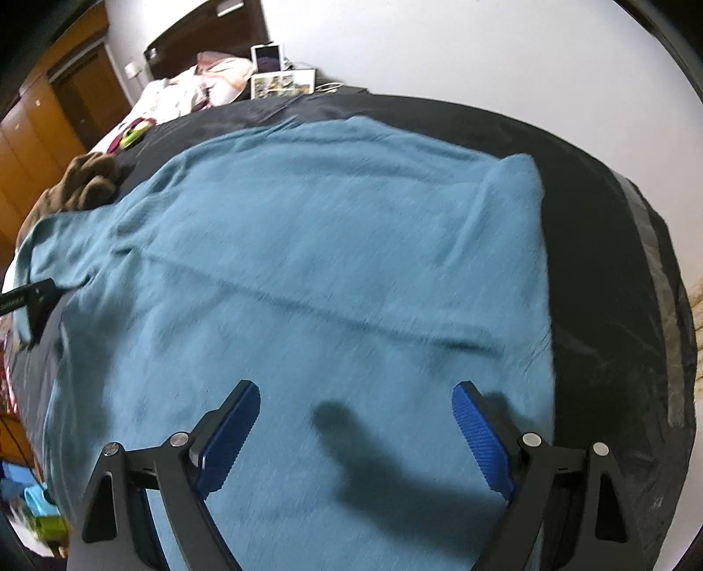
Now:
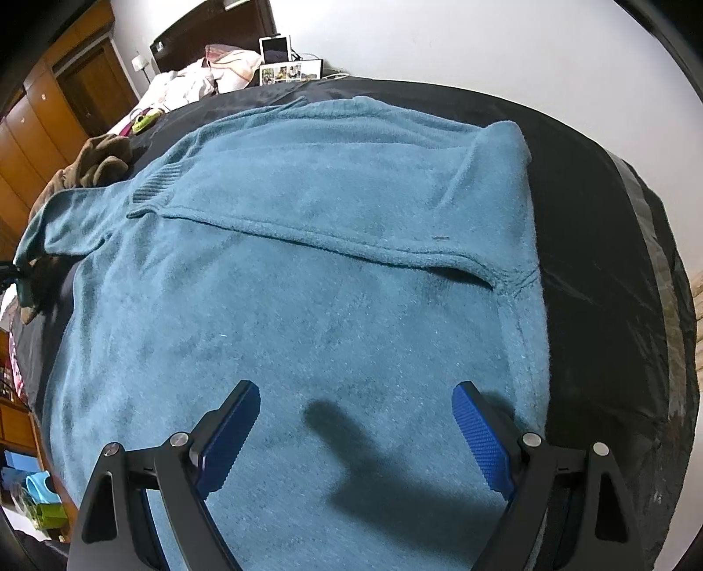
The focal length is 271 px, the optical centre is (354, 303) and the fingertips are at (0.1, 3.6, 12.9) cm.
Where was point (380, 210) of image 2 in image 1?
[382, 268]
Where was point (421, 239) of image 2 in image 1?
[428, 305]
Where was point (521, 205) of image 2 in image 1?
[535, 259]
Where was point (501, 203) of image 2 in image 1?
[515, 259]
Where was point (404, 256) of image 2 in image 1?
[409, 328]
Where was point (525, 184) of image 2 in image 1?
[540, 231]
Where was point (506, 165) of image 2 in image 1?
[522, 212]
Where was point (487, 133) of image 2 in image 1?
[500, 170]
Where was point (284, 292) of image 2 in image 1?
[280, 364]
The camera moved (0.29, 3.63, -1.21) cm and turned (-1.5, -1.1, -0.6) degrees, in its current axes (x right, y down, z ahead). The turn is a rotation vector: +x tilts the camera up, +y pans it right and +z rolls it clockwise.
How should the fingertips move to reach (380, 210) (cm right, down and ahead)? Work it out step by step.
In image 1: (382, 268)
Lens distortion: too large to triangulate
Depth by eye ≈ 16.7 cm
Right of the camera ≈ 1.7 cm
Down from the camera ≈ -6.1 cm
From the fingertips = (right, down, depth) - fingertips = (1.7, -6.1, 16.7) - (0.1, 3.6, 12.9) = (1.6, -9.7, 3.8) cm
Between the fingers? no
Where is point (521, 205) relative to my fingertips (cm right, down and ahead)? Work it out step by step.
In image 1: (535, 259)
Lens distortion: too large to triangulate
Depth by eye ≈ 14.4 cm
Right of the camera ≈ 11.0 cm
Down from the camera ≈ -6.5 cm
From the fingertips = (right, down, depth) - fingertips = (11.0, -6.5, 14.4) - (0.1, 3.6, 12.9) = (10.9, -10.1, 1.5) cm
Between the fingers? no
